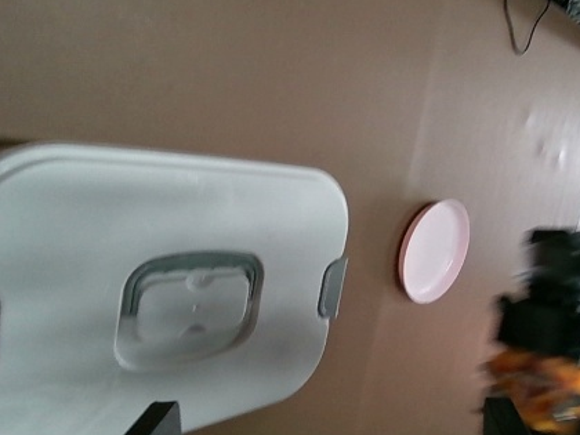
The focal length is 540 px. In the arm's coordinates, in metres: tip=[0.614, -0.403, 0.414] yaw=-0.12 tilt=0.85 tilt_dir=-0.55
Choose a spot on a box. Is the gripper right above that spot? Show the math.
Box: at (62, 205)
Spot straight below the gripper: (50, 199)
Gap right in the picture ≈ 0.006 m
Gap up in the picture ≈ -0.006 m
Picture right, in the arm's axes = (cos(yaw), sin(yaw)) = (cos(-0.12), sin(-0.12)) = (0.993, -0.120)
Picture up, in the arm's axes = (-sin(yaw), cos(yaw)) = (0.120, 0.993)
Move = gap right × picture right + gap up × picture up = 0.006 × (0.993, -0.120) + (-0.006) × (0.120, 0.993) = (0.005, -0.007) m
Target = tip + move = (0.614, -0.403) + (0.005, -0.007) = (0.619, -0.410) m
Distance to move = √(0.005² + (-0.007)²) = 0.009 m
Lined up (within 0.02 m)? 0.009 < 0.02, so yes
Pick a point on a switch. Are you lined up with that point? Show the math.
Switch: at (550, 377)
Spot straight below the gripper: (50, 199)
Gap right in the picture ≈ 0.120 m
Gap up in the picture ≈ -0.053 m
Picture right, in the arm's axes = (cos(yaw), sin(yaw)) = (cos(-0.12), sin(-0.12)) = (0.993, -0.120)
Picture up, in the arm's axes = (-sin(yaw), cos(yaw)) = (0.120, 0.993)
Move = gap right × picture right + gap up × picture up = 0.120 × (0.993, -0.120) + (-0.053) × (0.120, 0.993) = (0.113, -0.067) m
Target = tip + move = (0.614, -0.403) + (0.113, -0.067) = (0.727, -0.470) m
Distance to move = √(0.113² + (-0.067)²) = 0.131 m
Lined up (within 0.02 m)? 0.131 ≥ 0.02, so no
